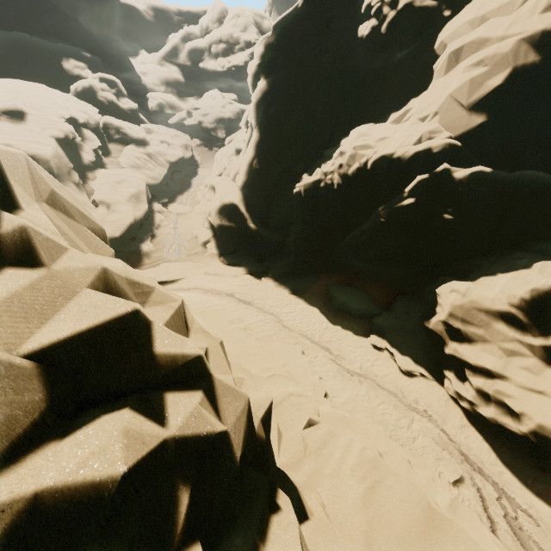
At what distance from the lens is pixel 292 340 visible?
17.2 m

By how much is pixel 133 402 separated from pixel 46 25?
2985 inches

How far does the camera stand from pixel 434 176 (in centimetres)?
1337

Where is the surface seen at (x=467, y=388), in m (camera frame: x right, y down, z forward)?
(8.22, 4.84, 11.77)

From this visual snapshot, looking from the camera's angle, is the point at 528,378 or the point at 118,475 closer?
the point at 118,475

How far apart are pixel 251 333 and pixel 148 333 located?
1503 centimetres

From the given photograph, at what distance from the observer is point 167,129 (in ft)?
142

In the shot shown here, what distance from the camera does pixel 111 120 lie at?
3622 cm

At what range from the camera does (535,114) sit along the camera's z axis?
12141 millimetres

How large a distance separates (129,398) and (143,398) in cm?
11

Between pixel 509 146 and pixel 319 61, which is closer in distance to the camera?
pixel 509 146

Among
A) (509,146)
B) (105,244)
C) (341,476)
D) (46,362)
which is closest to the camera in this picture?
(46,362)

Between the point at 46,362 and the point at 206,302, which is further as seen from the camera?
the point at 206,302

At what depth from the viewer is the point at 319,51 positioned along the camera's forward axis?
20078 mm

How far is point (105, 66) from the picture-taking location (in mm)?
53250

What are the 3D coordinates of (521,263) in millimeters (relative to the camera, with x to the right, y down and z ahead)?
(10894, -553, 12211)

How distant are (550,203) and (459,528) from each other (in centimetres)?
1529

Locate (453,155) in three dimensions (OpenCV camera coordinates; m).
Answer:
(8.60, -5.81, 13.33)

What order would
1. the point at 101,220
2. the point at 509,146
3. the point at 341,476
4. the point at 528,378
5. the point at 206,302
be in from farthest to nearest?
the point at 101,220, the point at 206,302, the point at 509,146, the point at 528,378, the point at 341,476

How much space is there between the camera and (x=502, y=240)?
1377cm

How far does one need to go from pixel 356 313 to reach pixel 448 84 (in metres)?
13.5

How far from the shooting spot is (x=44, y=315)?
1.38 meters

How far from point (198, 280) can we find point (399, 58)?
21514 mm
